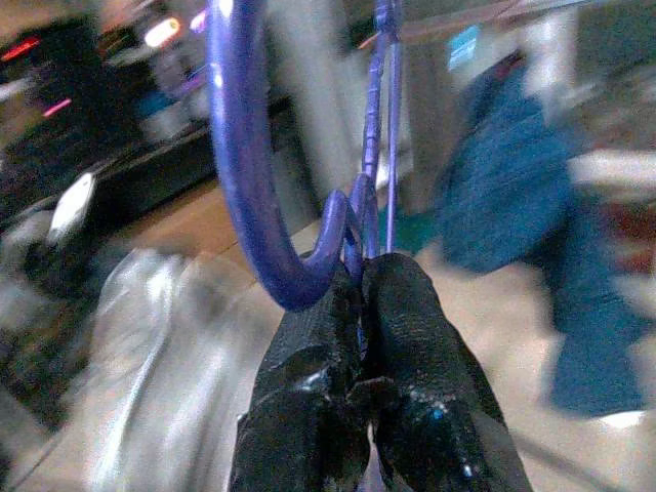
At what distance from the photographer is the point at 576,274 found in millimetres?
407

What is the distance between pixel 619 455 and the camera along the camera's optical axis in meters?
0.824

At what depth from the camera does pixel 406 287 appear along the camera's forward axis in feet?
0.247

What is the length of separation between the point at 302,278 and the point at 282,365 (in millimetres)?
14

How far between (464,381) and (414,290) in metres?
0.019

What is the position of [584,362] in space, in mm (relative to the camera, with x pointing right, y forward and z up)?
(274, 436, -130)

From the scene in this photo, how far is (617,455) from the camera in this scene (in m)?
0.823

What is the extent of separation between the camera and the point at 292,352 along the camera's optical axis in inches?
2.49

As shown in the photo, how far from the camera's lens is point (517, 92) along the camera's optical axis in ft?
1.353

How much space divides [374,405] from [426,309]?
0.061ft

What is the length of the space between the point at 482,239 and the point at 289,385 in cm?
42.7

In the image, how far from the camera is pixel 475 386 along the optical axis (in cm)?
6.0

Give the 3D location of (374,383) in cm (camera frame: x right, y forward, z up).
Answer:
(0.7, 6.1, -2.1)

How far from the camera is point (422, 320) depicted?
0.222 feet
